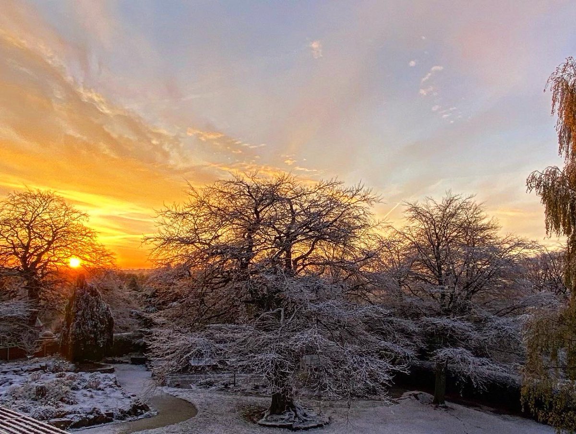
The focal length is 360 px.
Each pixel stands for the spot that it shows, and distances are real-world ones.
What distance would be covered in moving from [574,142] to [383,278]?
5.99 m

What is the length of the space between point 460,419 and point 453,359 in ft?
6.33

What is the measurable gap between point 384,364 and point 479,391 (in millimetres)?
7330

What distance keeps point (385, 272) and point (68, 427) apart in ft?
31.3

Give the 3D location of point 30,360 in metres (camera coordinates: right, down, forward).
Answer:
(-11.18, 6.21, 15.74)

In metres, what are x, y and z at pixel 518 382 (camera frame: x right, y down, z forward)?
(8.04, 5.78, 12.67)

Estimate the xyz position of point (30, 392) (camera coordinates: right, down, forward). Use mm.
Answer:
(-7070, 4816, 9977)

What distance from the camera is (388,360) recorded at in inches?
407

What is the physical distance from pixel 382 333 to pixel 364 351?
128 inches

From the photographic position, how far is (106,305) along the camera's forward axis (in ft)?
57.8

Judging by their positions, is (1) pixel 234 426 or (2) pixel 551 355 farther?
(1) pixel 234 426

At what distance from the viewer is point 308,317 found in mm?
9859

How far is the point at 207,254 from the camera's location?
34.1 ft

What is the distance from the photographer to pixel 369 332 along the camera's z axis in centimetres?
1190

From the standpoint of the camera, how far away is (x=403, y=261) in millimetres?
14141

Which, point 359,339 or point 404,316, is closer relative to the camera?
point 359,339

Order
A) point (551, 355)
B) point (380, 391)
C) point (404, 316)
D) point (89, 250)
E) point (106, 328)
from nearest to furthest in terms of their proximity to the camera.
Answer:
point (551, 355) → point (380, 391) → point (404, 316) → point (106, 328) → point (89, 250)

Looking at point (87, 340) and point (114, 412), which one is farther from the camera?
point (87, 340)

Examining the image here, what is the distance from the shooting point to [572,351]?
6.88 metres

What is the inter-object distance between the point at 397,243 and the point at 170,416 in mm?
9859

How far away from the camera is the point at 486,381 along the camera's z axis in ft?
41.7

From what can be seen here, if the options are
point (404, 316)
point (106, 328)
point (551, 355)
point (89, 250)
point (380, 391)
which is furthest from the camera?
point (89, 250)

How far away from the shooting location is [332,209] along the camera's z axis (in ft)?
35.6
